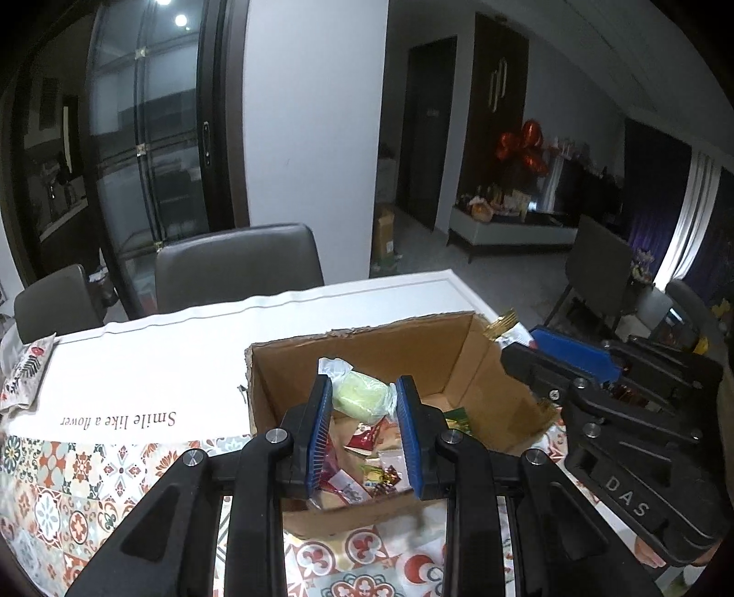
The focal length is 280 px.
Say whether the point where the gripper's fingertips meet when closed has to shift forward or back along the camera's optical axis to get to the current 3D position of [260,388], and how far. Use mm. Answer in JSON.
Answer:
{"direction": "forward", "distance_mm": 100}

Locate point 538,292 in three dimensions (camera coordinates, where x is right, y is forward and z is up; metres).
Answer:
(1.442, 2.008, 0.165)

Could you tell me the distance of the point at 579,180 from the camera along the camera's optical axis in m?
2.404

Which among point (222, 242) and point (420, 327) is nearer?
point (420, 327)

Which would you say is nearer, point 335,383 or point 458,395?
point 335,383

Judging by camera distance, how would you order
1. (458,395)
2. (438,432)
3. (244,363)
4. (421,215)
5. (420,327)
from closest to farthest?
(438,432) → (420,327) → (458,395) → (244,363) → (421,215)

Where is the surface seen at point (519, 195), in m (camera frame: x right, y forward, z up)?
(1.442, 2.154, 1.077)

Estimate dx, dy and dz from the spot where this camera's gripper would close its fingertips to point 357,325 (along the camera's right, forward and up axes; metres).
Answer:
(-0.010, 0.361, 0.012)

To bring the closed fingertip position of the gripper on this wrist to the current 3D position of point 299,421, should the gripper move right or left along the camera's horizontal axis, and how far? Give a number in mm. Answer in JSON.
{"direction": "left", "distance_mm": 22}

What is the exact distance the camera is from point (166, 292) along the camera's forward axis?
495 millimetres

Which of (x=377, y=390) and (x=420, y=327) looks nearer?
(x=377, y=390)

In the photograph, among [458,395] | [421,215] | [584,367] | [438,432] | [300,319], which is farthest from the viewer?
[421,215]

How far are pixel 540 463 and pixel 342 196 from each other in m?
1.316

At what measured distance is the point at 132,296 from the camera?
1.199 meters

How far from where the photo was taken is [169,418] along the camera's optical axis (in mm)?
307

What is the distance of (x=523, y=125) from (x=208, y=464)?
3.040m

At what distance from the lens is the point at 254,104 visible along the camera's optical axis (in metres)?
0.836

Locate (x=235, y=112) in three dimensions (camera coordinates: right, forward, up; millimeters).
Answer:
(-510, 828, 795)

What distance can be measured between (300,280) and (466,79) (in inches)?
94.53

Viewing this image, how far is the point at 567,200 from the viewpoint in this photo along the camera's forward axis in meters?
2.552

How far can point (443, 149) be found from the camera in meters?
2.286

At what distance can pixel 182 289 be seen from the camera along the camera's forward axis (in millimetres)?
507

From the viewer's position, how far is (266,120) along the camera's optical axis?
899 millimetres

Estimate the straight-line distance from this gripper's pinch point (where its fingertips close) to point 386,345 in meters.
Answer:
0.143

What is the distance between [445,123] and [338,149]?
174.2cm

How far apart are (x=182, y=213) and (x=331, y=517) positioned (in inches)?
55.36

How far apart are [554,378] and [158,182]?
4.839ft
